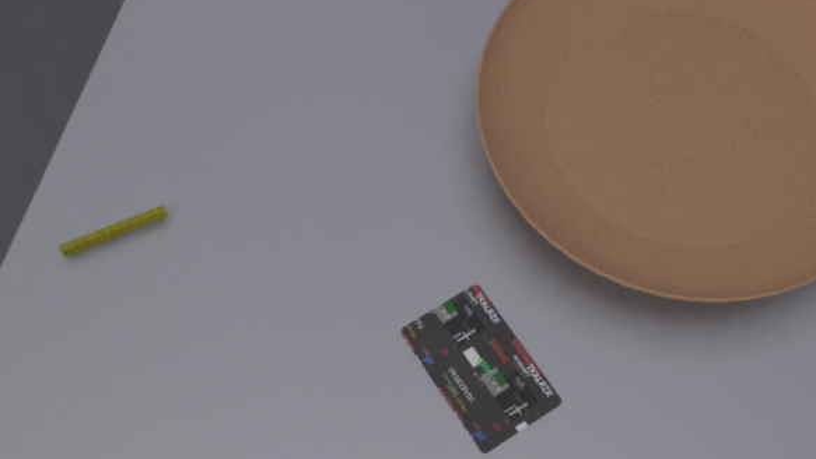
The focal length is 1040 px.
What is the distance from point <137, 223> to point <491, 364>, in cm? 22.4
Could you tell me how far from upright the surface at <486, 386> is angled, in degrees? 90
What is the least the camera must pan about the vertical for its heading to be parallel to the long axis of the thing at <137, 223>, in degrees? 68
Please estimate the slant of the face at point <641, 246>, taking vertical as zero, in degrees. 73
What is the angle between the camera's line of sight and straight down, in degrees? 26
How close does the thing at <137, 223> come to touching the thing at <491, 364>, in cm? 15.6
